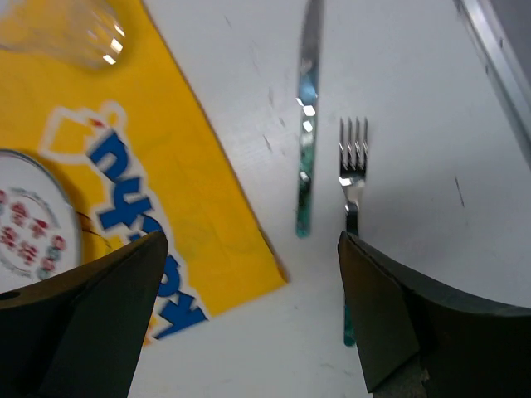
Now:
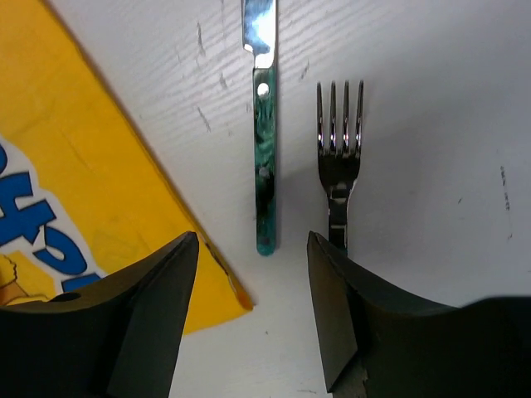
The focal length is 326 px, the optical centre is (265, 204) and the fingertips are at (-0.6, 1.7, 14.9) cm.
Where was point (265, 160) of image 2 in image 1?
[306, 169]
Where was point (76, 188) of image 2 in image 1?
[173, 189]
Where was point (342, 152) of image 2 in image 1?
[355, 164]
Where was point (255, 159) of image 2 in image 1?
[298, 169]
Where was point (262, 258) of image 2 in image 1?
[299, 240]
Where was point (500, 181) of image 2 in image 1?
[455, 186]
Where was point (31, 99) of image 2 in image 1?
[157, 127]
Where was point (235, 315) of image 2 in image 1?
[275, 286]
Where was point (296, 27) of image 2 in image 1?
[329, 94]
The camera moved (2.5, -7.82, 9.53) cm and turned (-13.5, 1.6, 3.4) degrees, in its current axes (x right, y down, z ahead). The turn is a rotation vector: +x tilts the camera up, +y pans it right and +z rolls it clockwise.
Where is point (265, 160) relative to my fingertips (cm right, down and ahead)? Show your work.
Same point in image 1: (306, 169)
Lens distortion: small
Without the rotation = (306, 169) rotated by (13.5, -1.6, -3.4) degrees = (294, 86)
Shift in y = 86 − 160 = -74 px
Pixels from centre = 86 − 204 = -118 px
Depth = (focal length × move down − pixels from centre × move ahead) ÷ shift = (326 × (-7.82) − (-118) × 9.53) ÷ (-74) = (-2549.32 − (-1124.54)) ÷ (-74) = -1424.78 ÷ (-74) = 19.3 cm
Right of the camera = (x − centre x) × depth ÷ focal length = (265 − 265) × 19.3 ÷ 326 = 0.0 cm
Down from the camera = (y − centre y) × depth ÷ focal length = (160 − 204) × 19.3 ÷ 326 = -2.6 cm
Offset = (right, down, depth) − fingertips = (0.0, -2.6, 19.3) − (-0.6, 1.7, 14.9) = (0.6, -4.3, 4.4) cm
Is that point where the fingertips would close? no
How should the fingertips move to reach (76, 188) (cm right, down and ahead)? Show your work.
Same point in image 1: (173, 189)
Lens distortion: small
Without the rotation = (173, 189) rotated by (13.5, -1.6, -3.4) degrees = (156, 115)
Shift in x = 156 − 76 = 80 px
Pixels from centre = 156 − 265 = -109 px
Depth = (focal length × move right − pixels from centre × move ahead) ÷ shift = (326 × 2.5 − (-109) × 9.53) ÷ 80 = (815 − (-1038.77)) ÷ 80 = 1853.77 ÷ 80 = 23.2 cm
Right of the camera ≈ -13.6 cm
Down from the camera ≈ -1.1 cm
Offset = (right, down, depth) − fingertips = (-13.6, -1.1, 23.2) − (-0.6, 1.7, 14.9) = (-13.0, -2.8, 8.3) cm
Is that point where the fingertips would close? no
